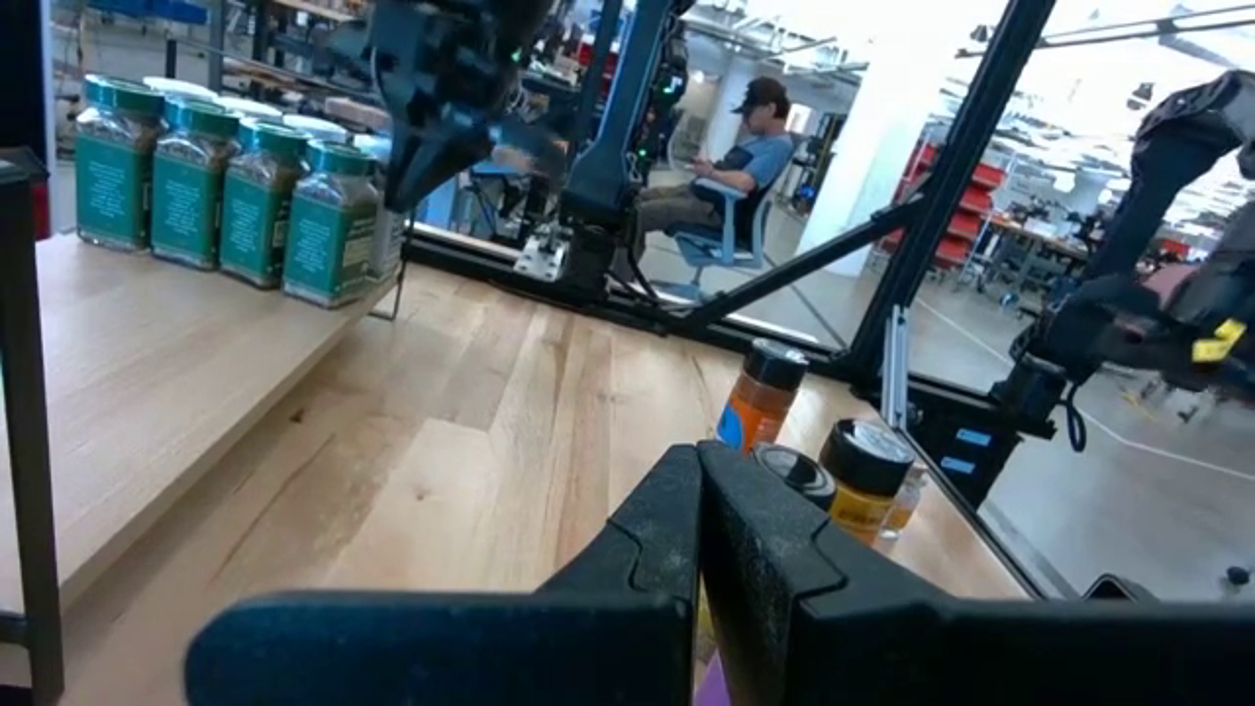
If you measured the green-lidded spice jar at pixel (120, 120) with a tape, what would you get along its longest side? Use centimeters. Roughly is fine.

11 centimeters

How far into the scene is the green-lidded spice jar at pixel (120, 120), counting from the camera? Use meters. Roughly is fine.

0.40 meters

